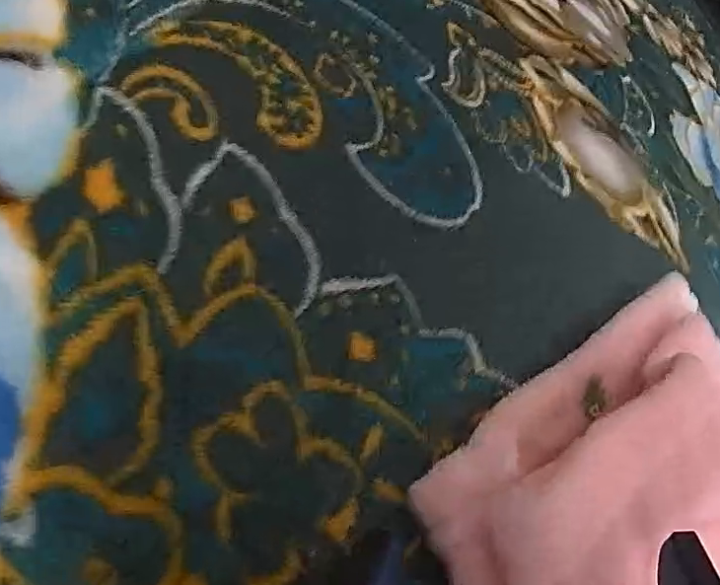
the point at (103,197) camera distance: 0.12 metres
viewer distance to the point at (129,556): 0.09 metres
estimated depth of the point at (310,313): 0.14 metres
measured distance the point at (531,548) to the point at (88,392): 0.10 metres
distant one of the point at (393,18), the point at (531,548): the point at (393,18)
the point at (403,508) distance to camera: 0.13 metres
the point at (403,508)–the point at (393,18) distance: 0.18 metres
